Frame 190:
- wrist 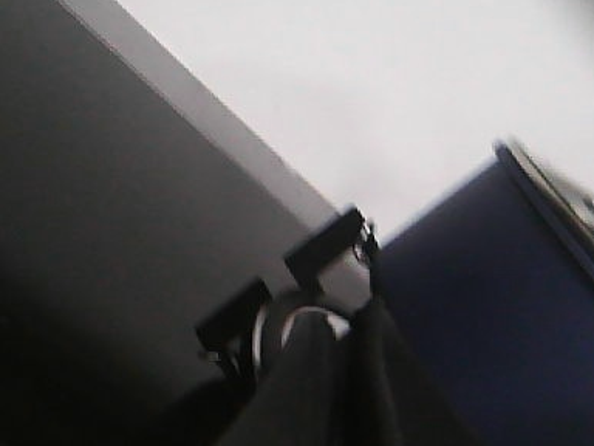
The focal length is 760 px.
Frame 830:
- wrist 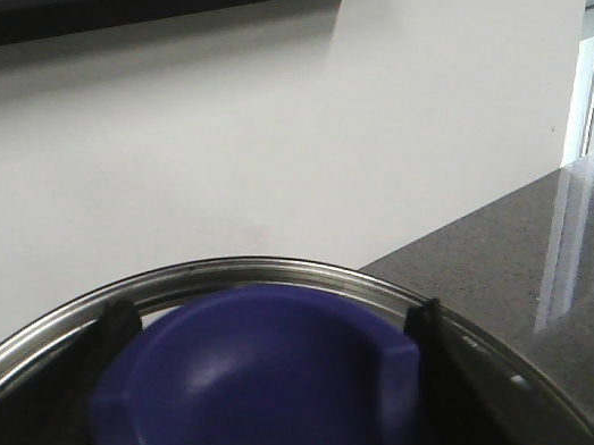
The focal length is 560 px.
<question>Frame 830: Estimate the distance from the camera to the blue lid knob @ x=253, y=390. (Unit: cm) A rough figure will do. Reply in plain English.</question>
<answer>Its depth is about 9 cm.</answer>
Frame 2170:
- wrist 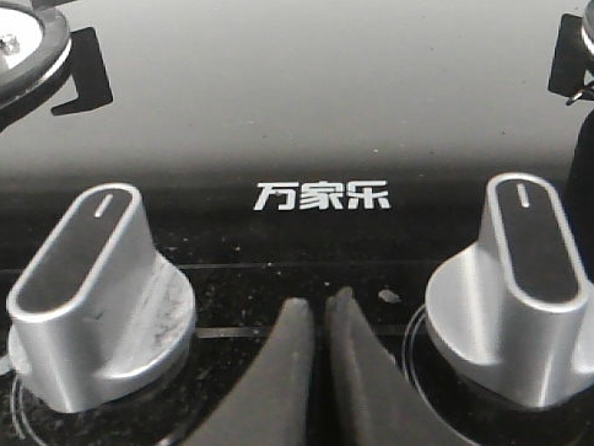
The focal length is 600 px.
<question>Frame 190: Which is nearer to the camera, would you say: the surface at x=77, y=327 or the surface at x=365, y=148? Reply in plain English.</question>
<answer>Looks like the surface at x=77, y=327.</answer>
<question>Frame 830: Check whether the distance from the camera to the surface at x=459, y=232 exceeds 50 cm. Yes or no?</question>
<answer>yes</answer>
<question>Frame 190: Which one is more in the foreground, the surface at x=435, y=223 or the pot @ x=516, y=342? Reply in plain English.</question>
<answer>The pot @ x=516, y=342 is closer.</answer>
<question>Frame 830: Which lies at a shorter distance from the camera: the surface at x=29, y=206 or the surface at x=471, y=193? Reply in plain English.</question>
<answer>The closer one is the surface at x=29, y=206.</answer>
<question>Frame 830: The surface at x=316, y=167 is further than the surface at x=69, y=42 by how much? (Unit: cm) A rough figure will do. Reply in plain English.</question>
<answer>Close to 18 cm.</answer>
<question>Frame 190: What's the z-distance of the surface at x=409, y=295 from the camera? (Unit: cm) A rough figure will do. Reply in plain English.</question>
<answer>About 32 cm from the camera.</answer>
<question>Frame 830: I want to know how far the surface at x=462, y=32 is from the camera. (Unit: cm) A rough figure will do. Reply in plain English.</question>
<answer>Roughly 59 cm from the viewpoint.</answer>
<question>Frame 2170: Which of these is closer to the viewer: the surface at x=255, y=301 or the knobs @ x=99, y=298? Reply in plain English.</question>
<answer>The knobs @ x=99, y=298 are the nearer one.</answer>
